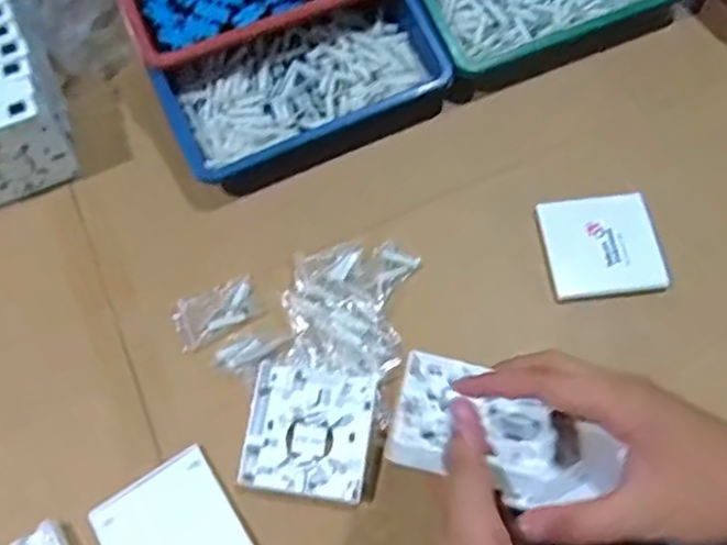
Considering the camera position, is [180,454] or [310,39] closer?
[180,454]

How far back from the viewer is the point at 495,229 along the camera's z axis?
756 millimetres

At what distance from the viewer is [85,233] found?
582 millimetres

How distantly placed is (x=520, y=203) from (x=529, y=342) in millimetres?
149

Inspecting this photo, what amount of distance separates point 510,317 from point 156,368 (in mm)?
390

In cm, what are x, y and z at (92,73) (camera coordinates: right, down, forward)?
(-24.8, -18.3, 63.8)

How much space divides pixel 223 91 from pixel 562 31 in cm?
30.5

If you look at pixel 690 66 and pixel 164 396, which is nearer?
pixel 164 396

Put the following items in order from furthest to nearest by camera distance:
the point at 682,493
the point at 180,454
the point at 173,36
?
the point at 173,36 → the point at 180,454 → the point at 682,493

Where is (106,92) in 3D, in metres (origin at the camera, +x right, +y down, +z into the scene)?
(-0.234, -0.163, 0.633)

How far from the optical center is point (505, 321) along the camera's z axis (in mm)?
757

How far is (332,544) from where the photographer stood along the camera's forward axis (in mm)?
466

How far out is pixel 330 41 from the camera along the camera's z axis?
2.029 feet

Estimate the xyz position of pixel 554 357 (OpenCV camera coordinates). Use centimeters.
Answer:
(11.1, 4.9, 40.5)

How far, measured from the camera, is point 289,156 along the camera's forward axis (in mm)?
604

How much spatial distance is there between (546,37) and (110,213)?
1.343 ft

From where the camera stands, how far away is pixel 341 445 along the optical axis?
49.2cm

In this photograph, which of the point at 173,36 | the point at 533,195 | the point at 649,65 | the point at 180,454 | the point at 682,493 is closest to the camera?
the point at 682,493

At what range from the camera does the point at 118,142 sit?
617 millimetres

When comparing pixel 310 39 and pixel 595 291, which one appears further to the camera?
pixel 310 39

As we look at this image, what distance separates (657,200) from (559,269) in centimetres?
20.0

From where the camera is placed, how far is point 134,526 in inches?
18.80

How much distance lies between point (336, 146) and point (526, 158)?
0.753 ft
